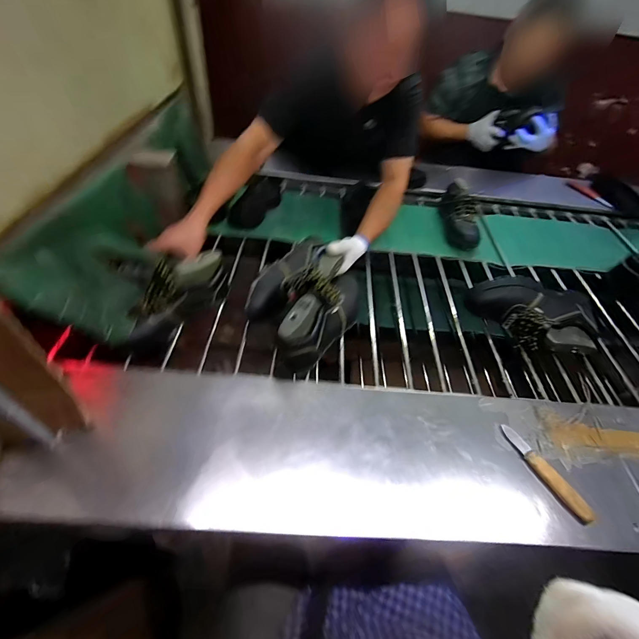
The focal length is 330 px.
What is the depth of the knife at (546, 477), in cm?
53.9
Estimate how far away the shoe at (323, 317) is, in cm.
69.4
